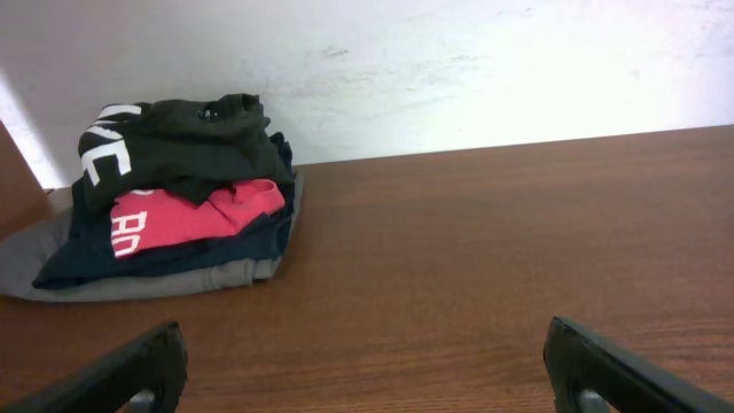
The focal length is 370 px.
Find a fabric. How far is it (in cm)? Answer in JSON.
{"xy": [158, 219], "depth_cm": 35.9}
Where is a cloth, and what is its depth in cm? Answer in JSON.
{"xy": [34, 244], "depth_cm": 38.8}
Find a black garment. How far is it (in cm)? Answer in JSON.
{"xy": [189, 145], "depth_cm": 38.3}
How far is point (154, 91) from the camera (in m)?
0.57
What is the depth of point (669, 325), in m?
0.29
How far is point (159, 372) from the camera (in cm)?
8.3
